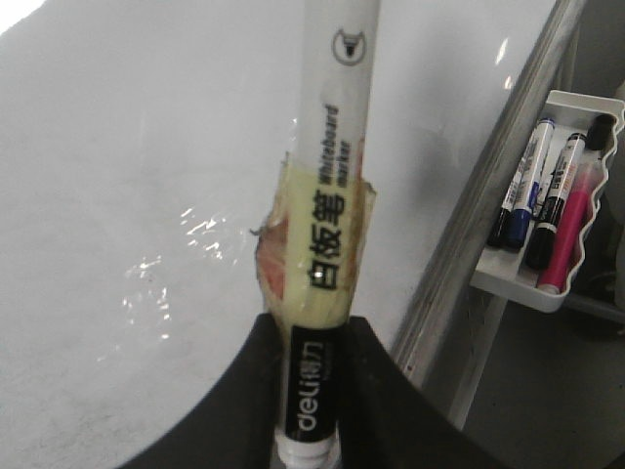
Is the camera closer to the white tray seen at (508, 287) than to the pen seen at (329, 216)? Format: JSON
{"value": false}

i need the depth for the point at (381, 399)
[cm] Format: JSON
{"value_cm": 7.9}

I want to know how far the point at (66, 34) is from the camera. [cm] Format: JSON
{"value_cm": 15.9}

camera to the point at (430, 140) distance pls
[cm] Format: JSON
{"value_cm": 23.1}

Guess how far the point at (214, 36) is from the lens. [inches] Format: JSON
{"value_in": 7.3}

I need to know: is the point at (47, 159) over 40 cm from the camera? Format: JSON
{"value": false}

